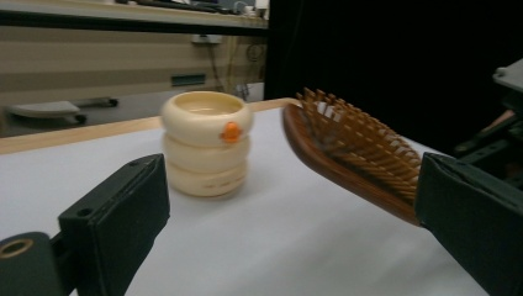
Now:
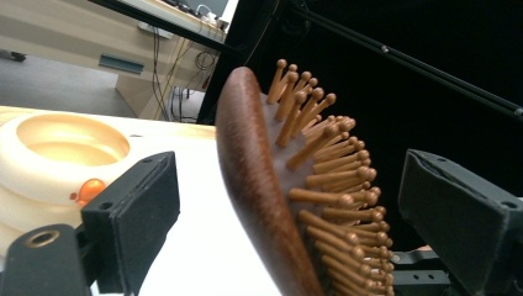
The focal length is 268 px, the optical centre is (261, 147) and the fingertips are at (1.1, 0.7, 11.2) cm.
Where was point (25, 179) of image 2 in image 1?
[191, 131]
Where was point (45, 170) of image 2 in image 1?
[201, 122]
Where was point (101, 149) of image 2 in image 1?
[226, 108]
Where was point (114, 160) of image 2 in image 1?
[236, 110]
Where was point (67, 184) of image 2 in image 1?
[216, 128]
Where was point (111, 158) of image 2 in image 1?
[234, 110]
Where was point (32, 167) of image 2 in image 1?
[193, 121]
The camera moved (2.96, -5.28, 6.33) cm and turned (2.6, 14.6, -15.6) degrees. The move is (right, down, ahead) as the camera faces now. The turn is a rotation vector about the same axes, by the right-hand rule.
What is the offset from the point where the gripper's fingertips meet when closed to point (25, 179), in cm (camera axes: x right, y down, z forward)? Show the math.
In image 1: (191, 131)
Lens distortion: small
Corrected for the turn = (191, 131) rotated by (-2.6, -14.6, 15.6) degrees = (119, 112)
Disparity in x = 119 - 25 = 94 px
Pixels from centre = 119 - 261 = -142 px
Depth = (focal length · move right - pixels from centre · move ahead) / disparity = (268 · 2.96 - (-142) · 6.33) / 94 = (793.28 - (-898.86)) / 94 = 1692.14 / 94 = 18.0 cm
Right of the camera ≈ -16.0 cm
Down from the camera ≈ 2.2 cm
Offset = (right, down, depth) - fingertips = (-16.0, 2.2, 18.0) - (1.1, 0.7, 11.2) = (-17.1, 1.5, 6.8) cm
Is that point where the fingertips would close? no
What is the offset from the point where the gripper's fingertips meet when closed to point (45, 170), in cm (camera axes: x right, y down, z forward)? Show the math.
In image 1: (201, 122)
Lens distortion: small
Corrected for the turn = (201, 122) rotated by (-2.6, -14.6, 15.6) degrees = (133, 106)
Disparity in x = 133 - 45 = 88 px
Pixels from centre = 133 - 261 = -128 px
Depth = (focal length · move right - pixels from centre · move ahead) / disparity = (268 · 2.96 - (-128) · 6.33) / 88 = (793.28 - (-810.24)) / 88 = 1603.52 / 88 = 18.2 cm
Right of the camera ≈ -14.9 cm
Down from the camera ≈ 1.6 cm
Offset = (right, down, depth) - fingertips = (-14.9, 1.6, 18.2) - (1.1, 0.7, 11.2) = (-16.0, 0.9, 7.0) cm
Is that point where the fingertips would close? no
